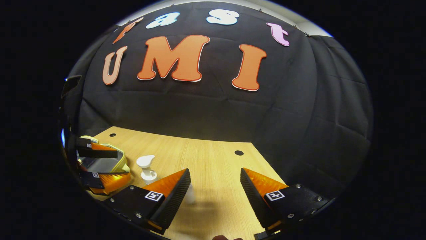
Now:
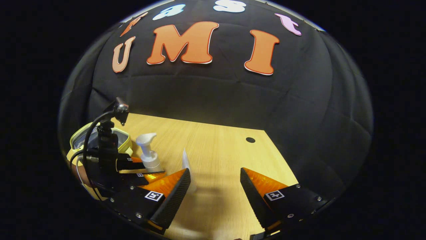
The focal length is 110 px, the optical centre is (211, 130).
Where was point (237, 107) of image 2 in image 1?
[224, 123]
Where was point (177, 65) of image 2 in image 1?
[167, 81]
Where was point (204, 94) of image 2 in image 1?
[193, 111]
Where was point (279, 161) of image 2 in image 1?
[268, 170]
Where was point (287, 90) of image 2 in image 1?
[272, 104]
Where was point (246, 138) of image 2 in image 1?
[235, 151]
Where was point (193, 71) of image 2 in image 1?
[183, 89]
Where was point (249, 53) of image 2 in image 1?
[236, 70]
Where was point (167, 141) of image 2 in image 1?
[160, 158]
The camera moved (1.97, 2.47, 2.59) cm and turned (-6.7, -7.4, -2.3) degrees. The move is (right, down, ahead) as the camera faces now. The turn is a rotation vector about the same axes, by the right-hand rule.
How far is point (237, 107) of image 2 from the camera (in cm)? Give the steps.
Match in image 1: (224, 123)
Lens distortion: small
Corrected for the turn = (224, 123) rotated by (6.7, 7.4, 2.3) degrees = (240, 110)
Parallax in x = 240 − 237 = 3 px, too small to triangulate
Estimated depth ≈ 55.9 cm
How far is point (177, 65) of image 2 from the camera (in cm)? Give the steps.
Match in image 1: (167, 81)
Lens distortion: too large to triangulate
Estimated depth ≈ 41.6 cm
